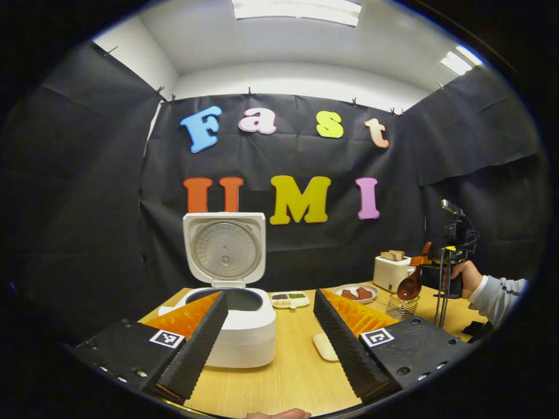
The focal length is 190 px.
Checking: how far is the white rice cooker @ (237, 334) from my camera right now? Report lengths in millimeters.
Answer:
It's 225 millimeters away.
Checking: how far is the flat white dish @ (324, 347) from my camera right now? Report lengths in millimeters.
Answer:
It's 303 millimeters away.
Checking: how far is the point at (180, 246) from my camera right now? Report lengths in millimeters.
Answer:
It's 841 millimeters away.
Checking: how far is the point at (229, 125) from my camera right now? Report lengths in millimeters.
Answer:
It's 962 millimeters away.
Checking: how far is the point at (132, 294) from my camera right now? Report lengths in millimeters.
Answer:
It's 617 millimeters away.
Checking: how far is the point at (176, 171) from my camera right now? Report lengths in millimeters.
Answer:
It's 880 millimeters away.
